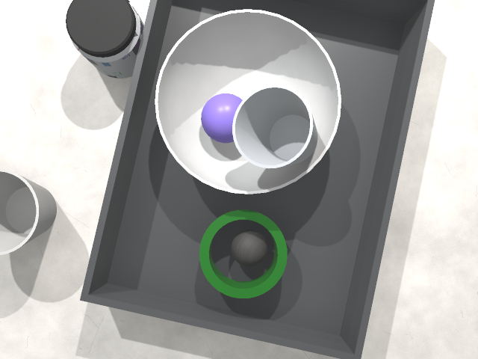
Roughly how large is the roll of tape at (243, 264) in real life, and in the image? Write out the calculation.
Real span ~ 9.7 cm
Endpoints: (243, 209), (243, 298)
Span in pixels = 298 - 209 = 89 px
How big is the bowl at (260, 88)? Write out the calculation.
Real span ~ 19.7 cm
Endpoints: (182, 166), (313, 36)
Span in pixels = sqrt((313 - 182)**2 + (166 - 36)**2) = 185 px
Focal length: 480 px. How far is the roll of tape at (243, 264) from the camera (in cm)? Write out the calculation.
Depth = focal length * real span / span in pixels = 480 * 9.7 / 89 = 52.3 cm
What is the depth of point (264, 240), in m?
0.544
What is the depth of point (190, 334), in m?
0.571
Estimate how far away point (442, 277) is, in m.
0.575
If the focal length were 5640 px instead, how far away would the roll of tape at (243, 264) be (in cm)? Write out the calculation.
Depth = focal length * real span / span in pixels = 5640 * 9.7 / 89 = 614.7 cm
